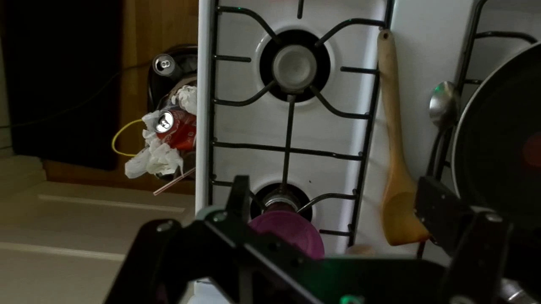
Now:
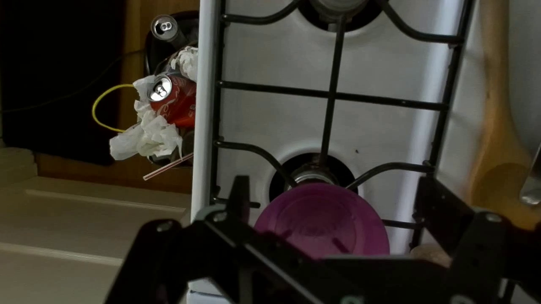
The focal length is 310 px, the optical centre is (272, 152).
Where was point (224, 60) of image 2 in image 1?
[215, 122]
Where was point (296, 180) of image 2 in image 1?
[268, 202]
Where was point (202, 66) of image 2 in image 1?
[200, 128]
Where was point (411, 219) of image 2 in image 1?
[347, 229]
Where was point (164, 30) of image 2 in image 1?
[163, 67]
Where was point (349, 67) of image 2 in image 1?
[302, 125]
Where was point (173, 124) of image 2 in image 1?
[175, 148]
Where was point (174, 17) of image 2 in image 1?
[171, 55]
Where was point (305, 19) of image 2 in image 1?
[270, 93]
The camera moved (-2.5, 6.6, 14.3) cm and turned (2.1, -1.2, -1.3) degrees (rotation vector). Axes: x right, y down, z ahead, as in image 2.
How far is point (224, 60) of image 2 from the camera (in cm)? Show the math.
Match in image 1: (215, 122)
Lens distortion: small
Without the rotation = (215, 122) rotated by (-2.1, 1.2, 1.3) degrees = (222, 132)
Parallax in y = 132 − 60 = 72 px
Pixels from centre = 132 − 152 = -20 px
Depth = (focal length × move down − pixels from centre × move ahead) ÷ parallax = (310 × 6.6 − (-20) × 14.3) ÷ 72 = (2046 − (-286)) ÷ 72 = 2332 ÷ 72 = 32.4 cm
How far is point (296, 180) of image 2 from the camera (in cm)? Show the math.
Match in image 1: (268, 202)
Lens distortion: small
Without the rotation = (268, 202) rotated by (-2.1, 1.2, 1.3) degrees = (273, 214)
Parallax in y = 214 − 180 = 34 px
Pixels from centre = 214 − 152 = 62 px
Depth = (focal length × move down − pixels from centre × move ahead) ÷ parallax = (310 × 6.6 − 62 × 14.3) ÷ 34 = (2046 − 886.6) ÷ 34 = 1159.4 ÷ 34 = 34.1 cm
